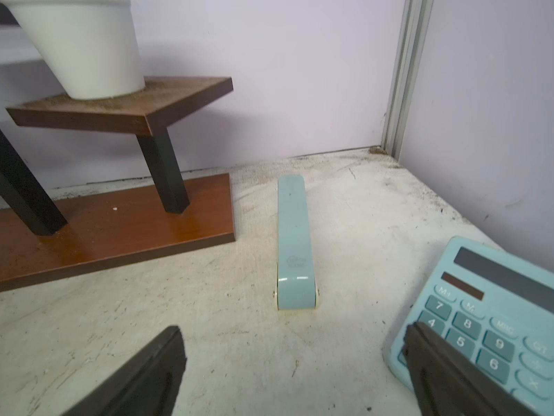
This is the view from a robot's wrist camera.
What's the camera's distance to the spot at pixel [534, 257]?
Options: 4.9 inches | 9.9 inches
9.9 inches
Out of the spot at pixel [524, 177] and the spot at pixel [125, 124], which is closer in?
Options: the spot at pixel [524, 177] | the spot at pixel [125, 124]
the spot at pixel [125, 124]
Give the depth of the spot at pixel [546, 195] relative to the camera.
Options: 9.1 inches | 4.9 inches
9.1 inches
